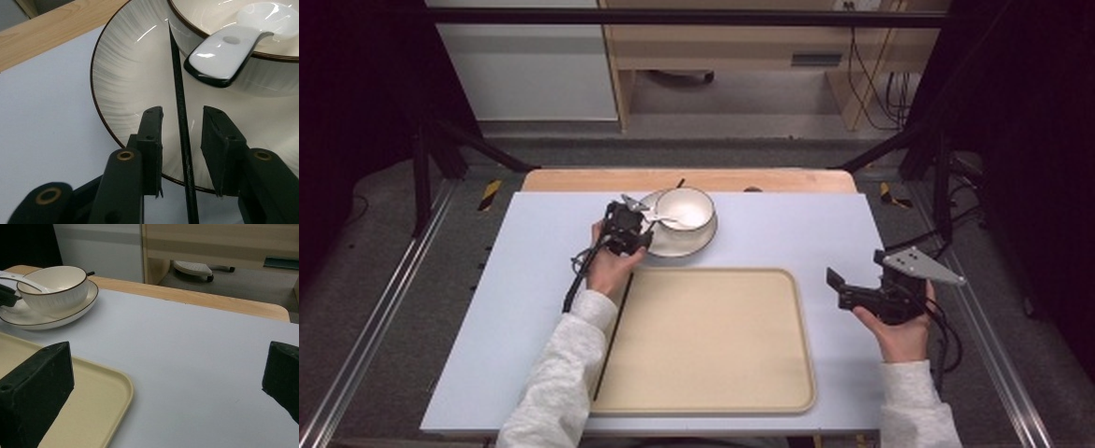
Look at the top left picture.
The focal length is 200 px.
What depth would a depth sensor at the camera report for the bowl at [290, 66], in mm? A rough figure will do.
The bowl at [290, 66] lies at roughly 76 mm from the camera.
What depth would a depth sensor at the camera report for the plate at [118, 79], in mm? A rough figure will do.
The distance from the camera to the plate at [118, 79] is 152 mm.
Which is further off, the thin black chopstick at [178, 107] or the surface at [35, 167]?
Between the thin black chopstick at [178, 107] and the surface at [35, 167], the one lying at greater depth is the surface at [35, 167].
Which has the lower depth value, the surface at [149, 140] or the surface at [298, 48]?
In this photo, of the surface at [149, 140] and the surface at [298, 48], the one closer to the camera is the surface at [149, 140].
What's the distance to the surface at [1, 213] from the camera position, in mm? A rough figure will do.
The surface at [1, 213] lies at roughly 140 mm from the camera.
